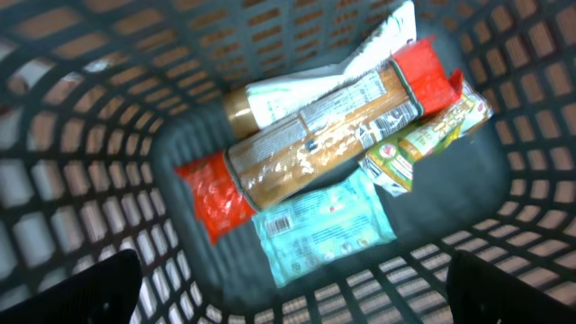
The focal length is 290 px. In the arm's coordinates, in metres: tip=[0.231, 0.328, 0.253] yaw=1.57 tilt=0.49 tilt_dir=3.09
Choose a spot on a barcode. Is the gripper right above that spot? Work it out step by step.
Barcode: at (279, 225)
Going straight down, the gripper lands at: (282, 200)
Gap right in the picture ≈ -0.004 m
Gap up in the picture ≈ -0.027 m
Picture right, in the arm's axes = (cos(yaw), sin(yaw)) = (cos(1.57), sin(1.57)) = (0.001, 1.000)
Picture up, in the arm's axes = (-sin(yaw), cos(yaw)) = (-1.000, 0.001)
Move = gap right * picture right + gap up * picture up = -0.004 * (0.001, 1.000) + (-0.027) * (-1.000, 0.001) = (0.027, -0.004) m
New position = tip + move = (0.231, 0.328) + (0.027, -0.004) = (0.258, 0.324) m
Distance to move = sqrt(0.027^2 + (-0.004)^2) = 0.027 m
Lined up (within 0.02 m)? 0.027 >= 0.02, so no
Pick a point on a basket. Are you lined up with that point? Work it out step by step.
Basket: at (121, 67)
Going straight down, the gripper lands at: (282, 200)
Gap right in the picture ≈ -0.108 m
Gap up in the picture ≈ 0.099 m
Picture right, in the arm's axes = (cos(yaw), sin(yaw)) = (cos(1.57), sin(1.57)) = (0.001, 1.000)
Picture up, in the arm's axes = (-sin(yaw), cos(yaw)) = (-1.000, 0.001)
Move = gap right * picture right + gap up * picture up = -0.108 * (0.001, 1.000) + 0.099 * (-1.000, 0.001) = (-0.099, -0.108) m
New position = tip + move = (0.231, 0.328) + (-0.099, -0.108) = (0.132, 0.220) m
Distance to move = sqrt((-0.099)^2 + (-0.108)^2) = 0.147 m
Lined up (within 0.02 m)? 0.147 >= 0.02, so no
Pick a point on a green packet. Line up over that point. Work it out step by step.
Green packet: at (327, 224)
Going straight down, the gripper lands at: (282, 200)
Gap right in the picture ≈ 0.048 m
Gap up in the picture ≈ -0.025 m
Picture right, in the arm's axes = (cos(yaw), sin(yaw)) = (cos(1.57), sin(1.57)) = (0.001, 1.000)
Picture up, in the arm's axes = (-sin(yaw), cos(yaw)) = (-1.000, 0.001)
Move = gap right * picture right + gap up * picture up = 0.048 * (0.001, 1.000) + (-0.025) * (-1.000, 0.001) = (0.025, 0.048) m
New position = tip + move = (0.231, 0.328) + (0.025, 0.048) = (0.256, 0.376) m
Distance to move = sqrt(0.025^2 + 0.048^2) = 0.054 m
Already lined up (within 0.02 m)? 0.054 >= 0.02, so no
